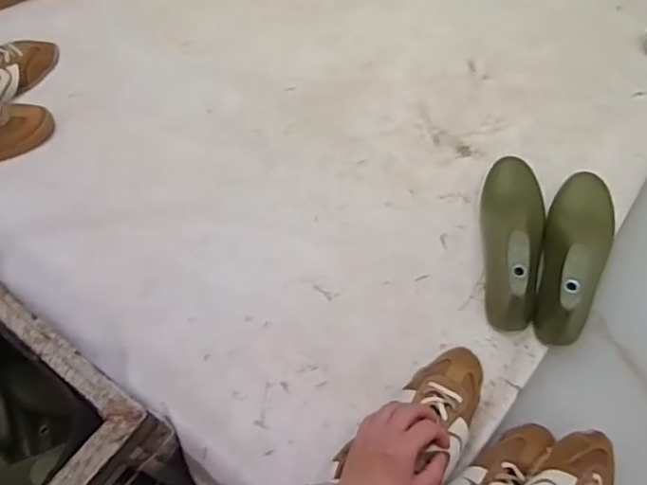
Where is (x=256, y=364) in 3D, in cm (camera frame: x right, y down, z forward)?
(-8.1, 14.8, 69.8)

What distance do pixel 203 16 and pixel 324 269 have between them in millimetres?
583

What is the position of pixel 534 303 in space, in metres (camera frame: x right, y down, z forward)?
(0.252, 0.073, 0.684)

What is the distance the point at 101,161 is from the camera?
0.912 meters

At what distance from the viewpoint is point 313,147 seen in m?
0.863

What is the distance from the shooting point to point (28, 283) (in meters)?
0.761

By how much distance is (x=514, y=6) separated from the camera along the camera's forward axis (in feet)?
3.170

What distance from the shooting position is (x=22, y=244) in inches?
31.79

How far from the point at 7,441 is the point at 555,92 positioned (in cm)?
111.0

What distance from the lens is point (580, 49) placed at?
0.918 metres

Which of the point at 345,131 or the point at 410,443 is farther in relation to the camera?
the point at 345,131

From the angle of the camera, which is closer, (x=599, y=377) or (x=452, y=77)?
(x=599, y=377)

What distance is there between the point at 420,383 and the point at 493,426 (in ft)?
0.301

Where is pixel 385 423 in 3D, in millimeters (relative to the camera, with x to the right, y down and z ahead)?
(62, 180, 568)

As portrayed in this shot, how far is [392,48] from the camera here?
0.914 m

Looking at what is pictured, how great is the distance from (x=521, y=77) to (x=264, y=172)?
0.424 metres

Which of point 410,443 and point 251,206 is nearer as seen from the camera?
point 410,443

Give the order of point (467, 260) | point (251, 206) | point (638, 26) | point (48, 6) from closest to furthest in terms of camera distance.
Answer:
point (467, 260)
point (251, 206)
point (638, 26)
point (48, 6)

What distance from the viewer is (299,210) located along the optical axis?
2.678ft

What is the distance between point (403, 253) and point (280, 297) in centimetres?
17.4

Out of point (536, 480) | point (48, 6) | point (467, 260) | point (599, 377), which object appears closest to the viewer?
point (536, 480)

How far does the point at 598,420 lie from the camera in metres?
0.629

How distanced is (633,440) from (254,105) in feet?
2.262
